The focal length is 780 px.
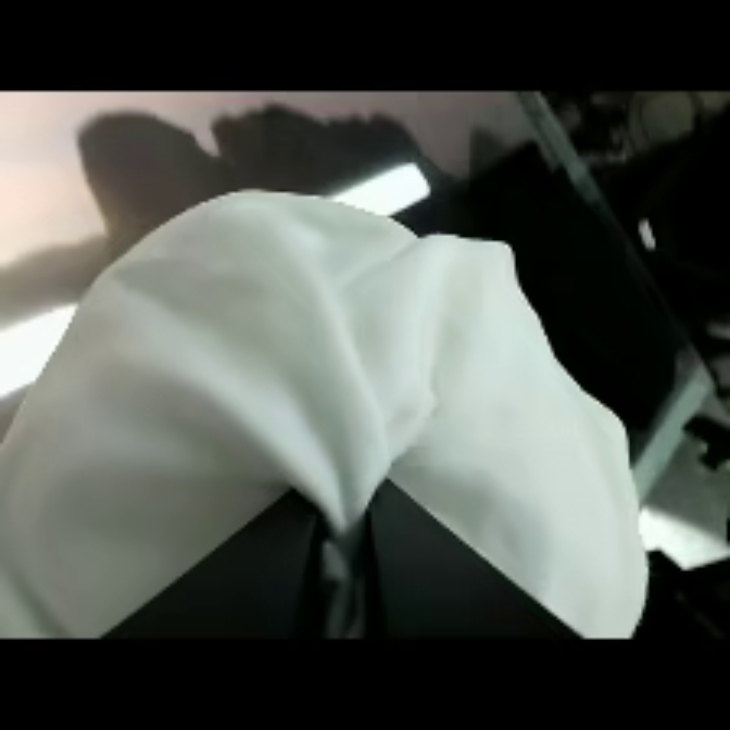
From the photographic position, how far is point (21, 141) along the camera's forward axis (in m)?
0.55

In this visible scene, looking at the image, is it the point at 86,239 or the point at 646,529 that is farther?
the point at 646,529

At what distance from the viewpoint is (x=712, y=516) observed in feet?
3.23

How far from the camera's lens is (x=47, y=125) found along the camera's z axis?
0.57 meters

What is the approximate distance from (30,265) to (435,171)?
0.47 metres

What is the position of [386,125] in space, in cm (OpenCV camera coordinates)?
(4.8, -26.5, 82.2)

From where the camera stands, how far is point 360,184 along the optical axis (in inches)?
29.85

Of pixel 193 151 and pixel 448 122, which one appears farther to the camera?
pixel 448 122

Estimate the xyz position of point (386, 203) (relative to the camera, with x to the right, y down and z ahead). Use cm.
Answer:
(4.5, -17.1, 77.1)

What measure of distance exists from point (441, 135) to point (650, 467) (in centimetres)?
45.5

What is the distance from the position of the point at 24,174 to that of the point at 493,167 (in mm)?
554

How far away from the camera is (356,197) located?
0.74 m

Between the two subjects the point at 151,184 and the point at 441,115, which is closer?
the point at 151,184

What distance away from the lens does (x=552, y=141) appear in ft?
3.40

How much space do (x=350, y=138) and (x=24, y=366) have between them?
1.392 feet

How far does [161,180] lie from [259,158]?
10.7 centimetres

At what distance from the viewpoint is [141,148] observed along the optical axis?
607 millimetres

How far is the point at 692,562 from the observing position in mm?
923

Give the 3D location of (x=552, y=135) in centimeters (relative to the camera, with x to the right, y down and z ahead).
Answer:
(28.3, -32.3, 104.4)

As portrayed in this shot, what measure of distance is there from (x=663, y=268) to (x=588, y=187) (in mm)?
240

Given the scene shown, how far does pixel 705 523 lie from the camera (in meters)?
0.97
